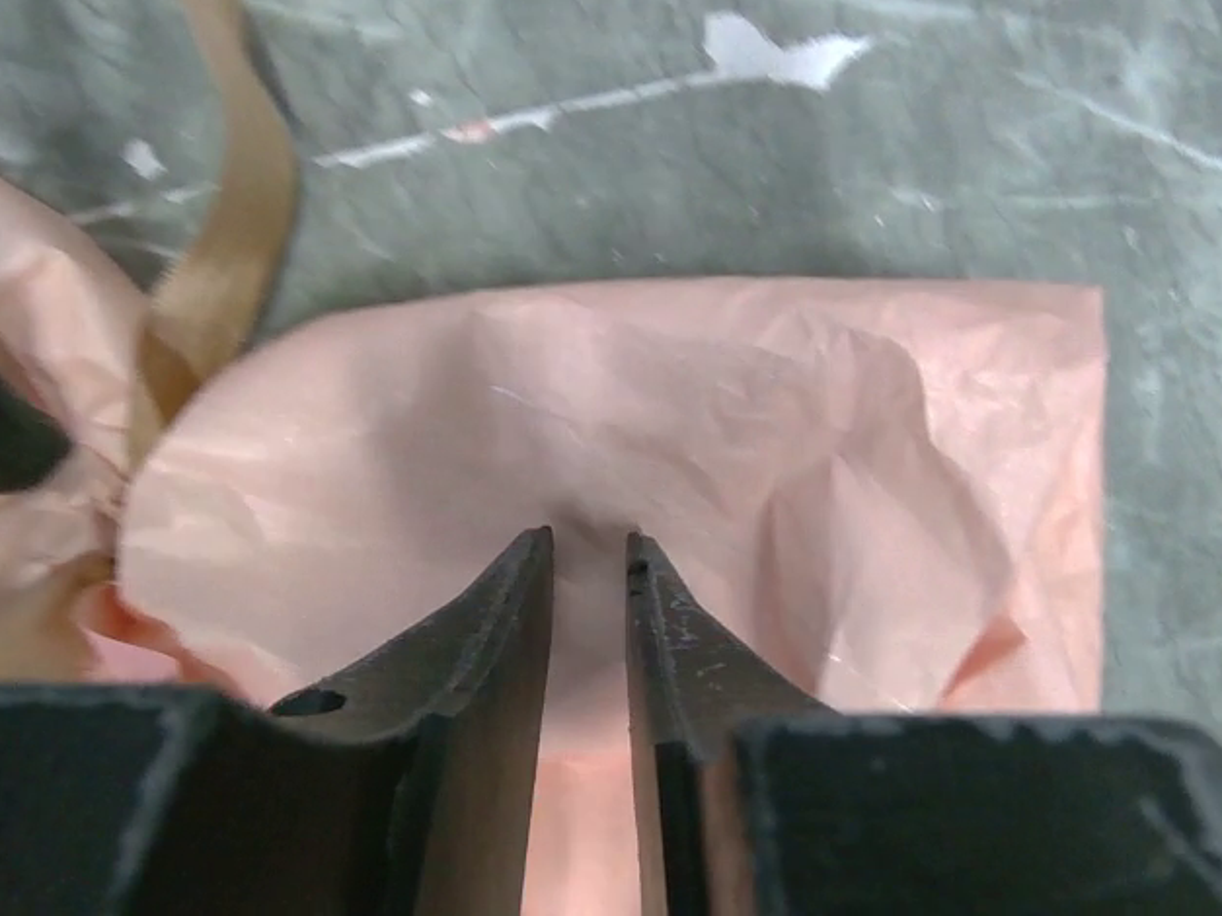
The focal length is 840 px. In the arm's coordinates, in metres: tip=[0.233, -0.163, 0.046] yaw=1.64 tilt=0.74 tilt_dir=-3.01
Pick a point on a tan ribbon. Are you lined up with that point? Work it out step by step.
Tan ribbon: at (22, 644)
Spot straight below the gripper: (590, 551)
Offset right in the image ≈ -0.100 m
Offset up in the image ≈ -0.017 m
Image right, in the arm's axes = (cos(yaw), sin(yaw)) = (cos(1.64), sin(1.64)) = (-0.069, 0.998)
Image up, in the arm's axes = (-sin(yaw), cos(yaw)) = (-0.998, -0.069)
Move = offset right × image right + offset up × image up = -0.100 × (-0.069, 0.998) + (-0.017) × (-0.998, -0.069) = (0.024, -0.099) m
Goal = tip + move = (0.233, -0.163) + (0.024, -0.099) = (0.257, -0.262) m
Length of the move = √(0.024² + (-0.099)²) = 0.102 m
Lined up (within 0.02 m)? 0.102 ≥ 0.02, so no
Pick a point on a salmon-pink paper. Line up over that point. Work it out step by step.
Salmon-pink paper: at (837, 429)
Spot straight below the gripper: (590, 551)
Offset right in the image ≈ 0.041 m
Offset up in the image ≈ 0.023 m
Image right, in the arm's axes = (cos(yaw), sin(yaw)) = (cos(1.64), sin(1.64)) = (-0.069, 0.998)
Image up, in the arm's axes = (-sin(yaw), cos(yaw)) = (-0.998, -0.069)
Move = offset right × image right + offset up × image up = 0.041 × (-0.069, 0.998) + 0.023 × (-0.998, -0.069) = (-0.026, 0.039) m
Goal = tip + move = (0.233, -0.163) + (-0.026, 0.039) = (0.207, -0.124) m
Length of the move = √((-0.026)² + 0.039²) = 0.047 m
Already lined up (within 0.02 m)? 0.047 ≥ 0.02, so no
